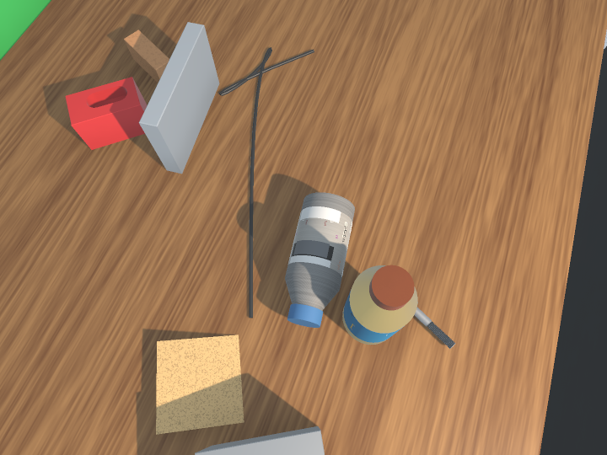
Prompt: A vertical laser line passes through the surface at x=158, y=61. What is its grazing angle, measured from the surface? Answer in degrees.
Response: 89 degrees

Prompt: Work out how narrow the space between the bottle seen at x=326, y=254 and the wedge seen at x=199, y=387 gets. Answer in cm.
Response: 5.2 cm

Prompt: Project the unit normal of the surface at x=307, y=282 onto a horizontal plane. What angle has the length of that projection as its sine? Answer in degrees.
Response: 30 degrees

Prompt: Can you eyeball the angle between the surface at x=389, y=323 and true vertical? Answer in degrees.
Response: 29 degrees

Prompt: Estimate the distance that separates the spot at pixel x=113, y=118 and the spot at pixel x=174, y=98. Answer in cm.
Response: 8.8 cm

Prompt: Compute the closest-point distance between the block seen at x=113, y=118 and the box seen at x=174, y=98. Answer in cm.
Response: 3.3 cm

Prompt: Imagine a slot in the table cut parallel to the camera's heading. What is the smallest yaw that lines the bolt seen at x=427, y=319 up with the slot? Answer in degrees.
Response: 44 degrees

